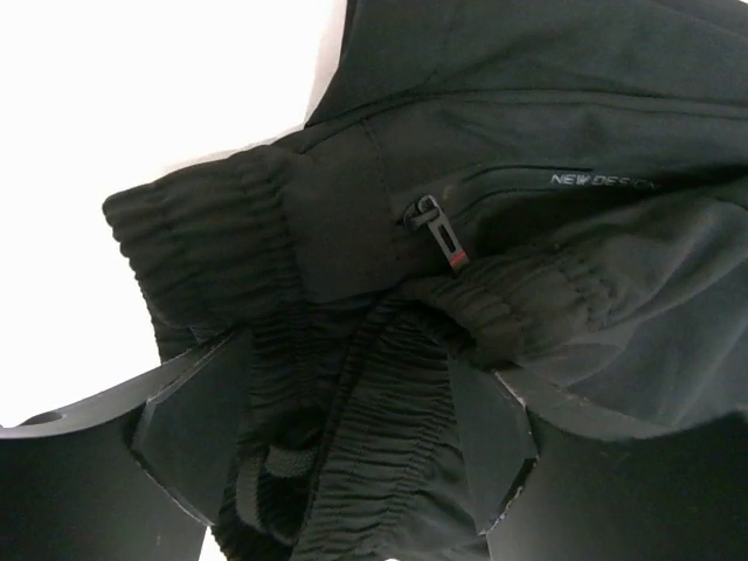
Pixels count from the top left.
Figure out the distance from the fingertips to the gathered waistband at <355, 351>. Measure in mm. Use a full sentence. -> The gap from the gripper tips to the gathered waistband at <355, 351> is around 6 mm.
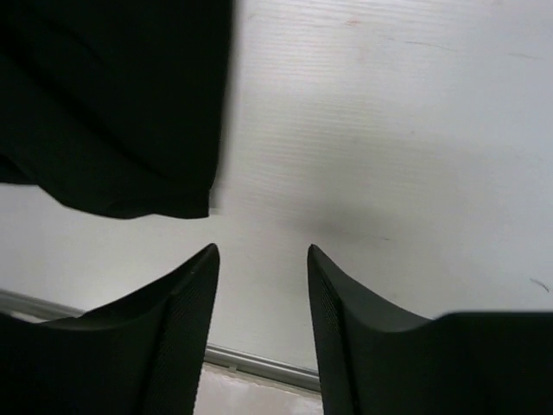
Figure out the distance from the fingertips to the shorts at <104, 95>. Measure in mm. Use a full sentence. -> The gap from the gripper tips to the shorts at <104, 95> is around 182 mm.
